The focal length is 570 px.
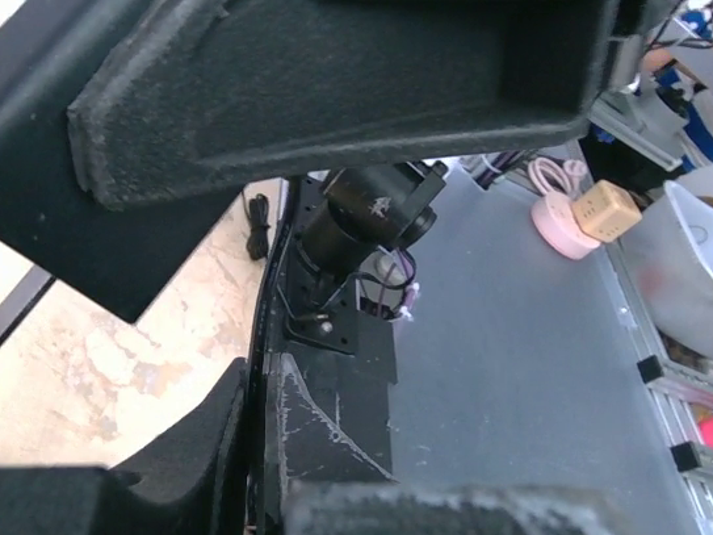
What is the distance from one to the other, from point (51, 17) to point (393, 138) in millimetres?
47

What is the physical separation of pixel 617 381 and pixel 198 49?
74.4 centimetres

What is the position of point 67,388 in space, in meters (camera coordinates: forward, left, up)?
(0.341, 0.184, -0.077)

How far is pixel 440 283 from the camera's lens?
62.4cm

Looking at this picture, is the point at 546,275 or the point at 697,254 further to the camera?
the point at 697,254

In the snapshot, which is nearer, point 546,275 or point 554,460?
point 554,460

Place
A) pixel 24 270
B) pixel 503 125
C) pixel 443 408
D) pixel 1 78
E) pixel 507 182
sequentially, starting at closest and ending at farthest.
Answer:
pixel 1 78, pixel 503 125, pixel 24 270, pixel 443 408, pixel 507 182

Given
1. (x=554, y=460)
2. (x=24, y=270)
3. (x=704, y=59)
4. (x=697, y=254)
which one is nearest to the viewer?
(x=24, y=270)

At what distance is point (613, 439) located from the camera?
25.00 inches

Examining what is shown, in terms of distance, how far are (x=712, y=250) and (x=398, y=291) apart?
1043 millimetres

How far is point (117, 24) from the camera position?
0.061 metres

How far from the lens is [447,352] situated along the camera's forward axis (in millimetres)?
562

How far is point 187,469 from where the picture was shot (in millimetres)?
75

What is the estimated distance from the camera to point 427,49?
84mm

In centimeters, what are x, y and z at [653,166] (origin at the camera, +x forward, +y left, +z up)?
(134.1, -66.2, 22.7)

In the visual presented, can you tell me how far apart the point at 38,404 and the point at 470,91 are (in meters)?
0.335

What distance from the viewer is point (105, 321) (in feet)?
1.252

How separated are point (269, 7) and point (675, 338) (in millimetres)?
1242

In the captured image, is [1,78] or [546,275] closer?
[1,78]

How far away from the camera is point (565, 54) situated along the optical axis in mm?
94

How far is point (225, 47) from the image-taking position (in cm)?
6.5

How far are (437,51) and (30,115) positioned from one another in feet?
0.186

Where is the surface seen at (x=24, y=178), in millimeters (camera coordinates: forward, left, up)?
(60, 38, 10)
